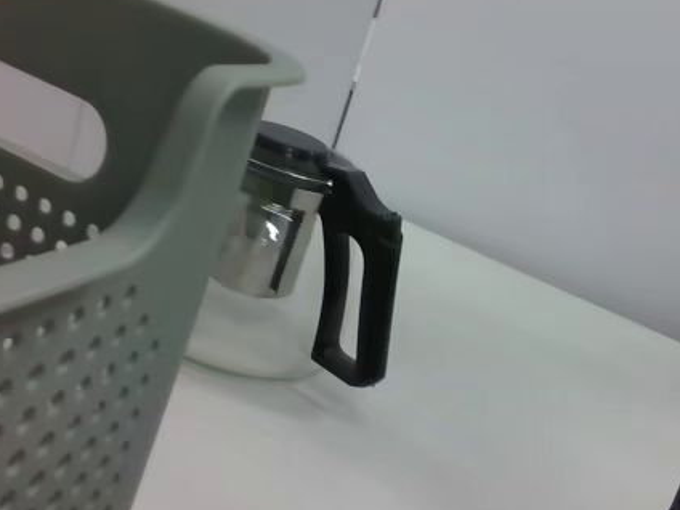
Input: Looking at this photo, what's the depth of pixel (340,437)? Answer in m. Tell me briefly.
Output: From the viewpoint of this photo, pixel (340,437) is 0.484 meters away.
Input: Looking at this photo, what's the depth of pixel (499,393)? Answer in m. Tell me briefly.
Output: From the viewpoint of this photo, pixel (499,393) is 0.598 meters away.
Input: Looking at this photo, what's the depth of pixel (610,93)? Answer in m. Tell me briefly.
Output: From the viewpoint of this photo, pixel (610,93) is 0.836 meters away.
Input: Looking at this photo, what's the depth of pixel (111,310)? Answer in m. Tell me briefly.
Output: From the viewpoint of this photo, pixel (111,310) is 0.217 meters away.
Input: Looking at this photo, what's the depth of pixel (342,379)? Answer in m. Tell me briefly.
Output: From the viewpoint of this photo, pixel (342,379) is 0.499 meters away.
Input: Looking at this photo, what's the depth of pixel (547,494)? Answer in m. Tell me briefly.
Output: From the viewpoint of this photo, pixel (547,494) is 0.494 meters away.
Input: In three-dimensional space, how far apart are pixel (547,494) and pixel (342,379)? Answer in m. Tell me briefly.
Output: Measured in 3D, the distance from pixel (547,494) to pixel (342,379) is 0.120 meters.
